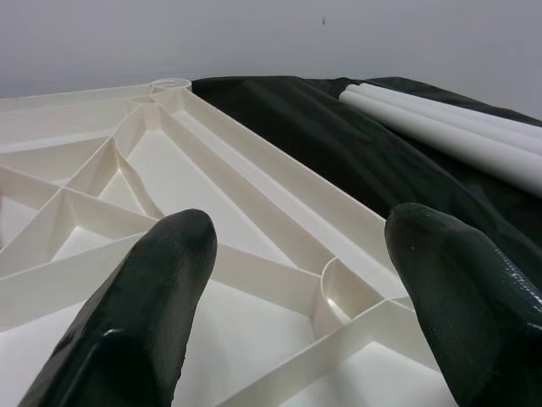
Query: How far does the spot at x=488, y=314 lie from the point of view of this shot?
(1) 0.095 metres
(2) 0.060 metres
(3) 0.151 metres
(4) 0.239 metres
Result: 2
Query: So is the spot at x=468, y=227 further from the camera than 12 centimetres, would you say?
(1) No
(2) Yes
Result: 1
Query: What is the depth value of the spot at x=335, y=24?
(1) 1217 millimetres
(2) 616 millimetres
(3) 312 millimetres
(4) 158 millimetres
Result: 2
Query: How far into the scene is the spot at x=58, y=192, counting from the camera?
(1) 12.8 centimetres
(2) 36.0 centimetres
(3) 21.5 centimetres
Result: 3
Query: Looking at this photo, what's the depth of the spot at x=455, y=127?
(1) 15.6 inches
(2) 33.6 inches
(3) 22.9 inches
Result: 1
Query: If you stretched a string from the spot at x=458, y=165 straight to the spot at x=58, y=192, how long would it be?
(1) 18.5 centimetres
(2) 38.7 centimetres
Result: 2
